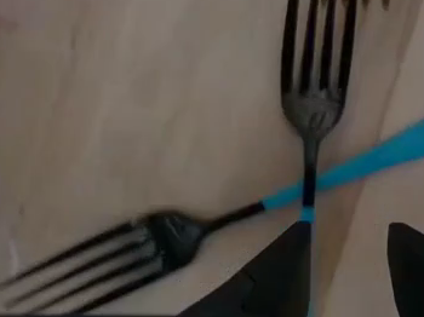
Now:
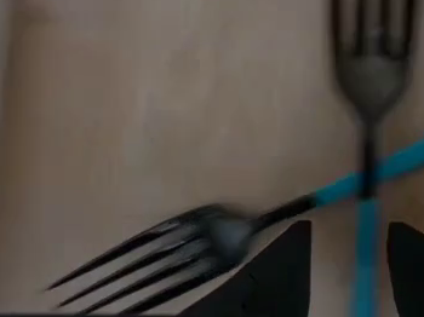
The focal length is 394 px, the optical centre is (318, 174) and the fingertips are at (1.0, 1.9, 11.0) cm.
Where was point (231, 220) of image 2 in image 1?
[186, 223]
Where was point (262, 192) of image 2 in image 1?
[210, 200]
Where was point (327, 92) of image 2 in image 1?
[275, 120]
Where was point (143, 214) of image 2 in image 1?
[99, 216]
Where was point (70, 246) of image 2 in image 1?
[17, 245]
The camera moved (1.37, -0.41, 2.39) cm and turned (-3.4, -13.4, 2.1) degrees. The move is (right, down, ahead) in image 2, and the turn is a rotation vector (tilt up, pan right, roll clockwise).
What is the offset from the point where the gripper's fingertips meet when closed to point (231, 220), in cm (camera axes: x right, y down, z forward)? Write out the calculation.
In image 1: (186, 223)
Lens distortion: small
With the camera's turn undone = (186, 223) rotated by (3.4, 13.4, -2.1) degrees = (284, 200)
Parallax in x = 284 - 231 = 53 px
Pixels from centre = 284 - 318 = -34 px
Depth = (focal length · move right - pixels from centre · move ahead) / parallax = (394 · 1.37 - (-34) · 2.39) / 53 = (539.78 - (-81.26)) / 53 = 621.04 / 53 = 11.7 cm
Right of the camera = (x - centre x) · depth / focal length = (231 - 318) · 11.7 / 394 = -2.6 cm
Down from the camera = (y - centre y) · depth / focal length = (220 - 174) · 11.7 / 394 = 1.4 cm
From the fingertips = (right, down, depth) - fingertips = (-2.6, 1.4, 11.7) - (1.0, 1.9, 11.0) = (-3.6, -0.5, 0.7) cm
Between the fingers? maybe
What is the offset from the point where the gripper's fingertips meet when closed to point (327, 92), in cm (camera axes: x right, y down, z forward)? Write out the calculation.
In image 1: (275, 120)
Lens distortion: small
With the camera's turn undone = (275, 120) rotated by (3.4, 13.4, -2.1) degrees = (365, 96)
Parallax in x = 365 - 327 = 38 px
Pixels from centre = 365 - 318 = 47 px
Depth = (focal length · move right - pixels from centre · move ahead) / parallax = (394 · 1.37 - 47 · 2.39) / 38 = (539.78 - 112.33) / 38 = 427.45 / 38 = 11.2 cm
Right of the camera = (x - centre x) · depth / focal length = (327 - 318) · 11.2 / 394 = 0.3 cm
Down from the camera = (y - centre y) · depth / focal length = (92 - 174) · 11.2 / 394 = -2.3 cm
From the fingertips = (right, down, depth) - fingertips = (0.3, -2.3, 11.2) - (1.0, 1.9, 11.0) = (-0.7, -4.2, 0.2) cm
Between the fingers? no
